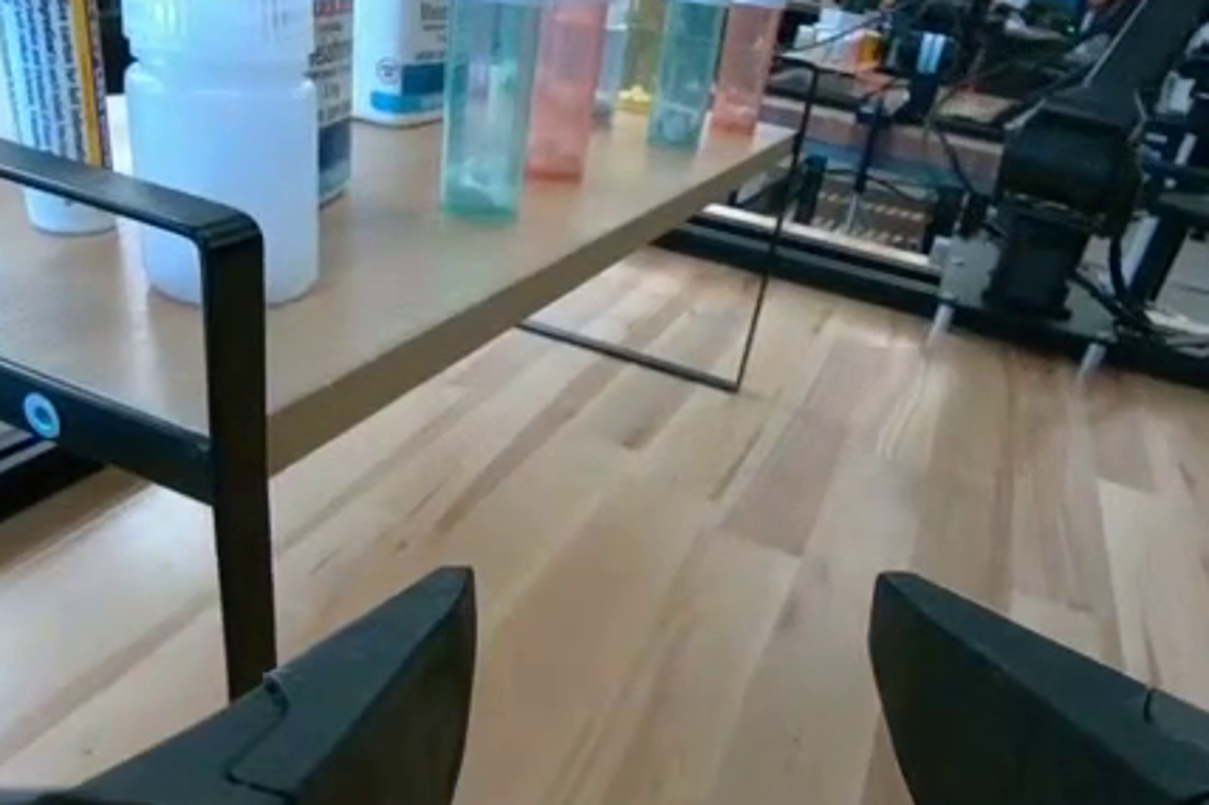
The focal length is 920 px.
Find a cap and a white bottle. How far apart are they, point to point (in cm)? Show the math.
Cap: at (216, 1), depth: about 15.0 cm
White bottle: at (221, 100), depth: about 15.7 cm
Offset across the image: about 1.4 cm
Depth offset = 15.7 - 15.0 = 0.7 cm
Distance = sqrt(offset across the image^2 + depth offset^2) = sqrt(1.4^2 + 0.7^2) = 1.6 cm
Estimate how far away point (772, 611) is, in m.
0.36
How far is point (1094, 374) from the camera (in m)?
0.64
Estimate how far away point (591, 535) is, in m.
0.39
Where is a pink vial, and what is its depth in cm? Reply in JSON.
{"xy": [755, 12], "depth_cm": 40.7}
